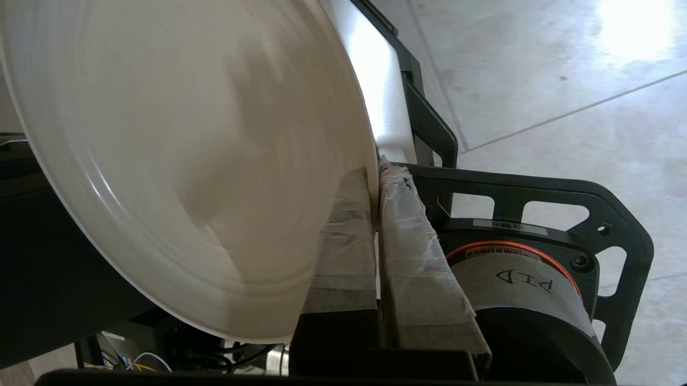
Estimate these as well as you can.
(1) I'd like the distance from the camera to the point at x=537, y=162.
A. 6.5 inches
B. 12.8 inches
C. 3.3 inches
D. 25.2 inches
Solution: D.
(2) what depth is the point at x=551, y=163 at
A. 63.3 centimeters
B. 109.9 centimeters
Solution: A.
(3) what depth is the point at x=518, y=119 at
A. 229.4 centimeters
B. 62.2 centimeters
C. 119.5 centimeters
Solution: B.
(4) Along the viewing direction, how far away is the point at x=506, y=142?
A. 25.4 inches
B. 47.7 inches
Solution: A.
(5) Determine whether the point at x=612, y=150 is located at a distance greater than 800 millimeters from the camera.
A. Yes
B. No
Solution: B.
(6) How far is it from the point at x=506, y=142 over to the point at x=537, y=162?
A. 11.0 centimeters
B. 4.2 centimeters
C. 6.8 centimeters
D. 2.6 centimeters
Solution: C.
